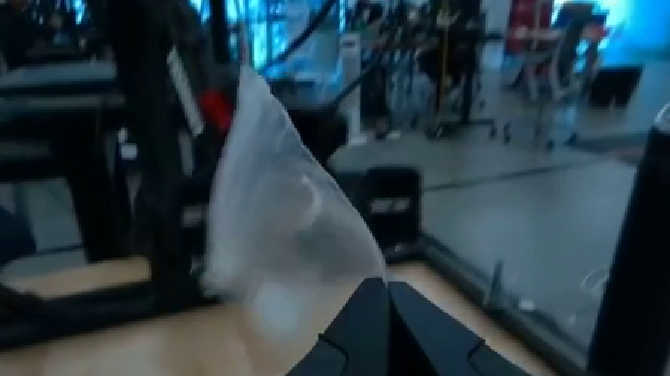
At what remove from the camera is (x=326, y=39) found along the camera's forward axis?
4199mm

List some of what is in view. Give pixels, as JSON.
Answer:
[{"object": "clear bag", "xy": [279, 227]}]

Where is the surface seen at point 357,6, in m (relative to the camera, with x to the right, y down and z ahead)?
(0.224, -1.820, 4.994)

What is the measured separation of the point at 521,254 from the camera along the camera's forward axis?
254.9cm

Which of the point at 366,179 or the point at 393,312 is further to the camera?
the point at 366,179

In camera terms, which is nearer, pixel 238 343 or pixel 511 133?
pixel 238 343

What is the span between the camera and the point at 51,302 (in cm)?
59.2

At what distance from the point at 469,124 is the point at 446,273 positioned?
14.883 ft

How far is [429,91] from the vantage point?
4.991 m

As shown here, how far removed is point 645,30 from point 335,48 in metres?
2.861

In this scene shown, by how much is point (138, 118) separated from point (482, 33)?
4.571m

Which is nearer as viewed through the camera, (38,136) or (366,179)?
(366,179)

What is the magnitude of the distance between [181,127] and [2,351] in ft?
1.115

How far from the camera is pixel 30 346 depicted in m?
0.571

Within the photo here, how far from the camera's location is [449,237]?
274.7 centimetres

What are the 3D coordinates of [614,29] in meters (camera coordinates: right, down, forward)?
(2.661, -1.512, 4.661)

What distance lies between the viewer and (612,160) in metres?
4.015

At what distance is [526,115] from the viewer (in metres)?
4.879
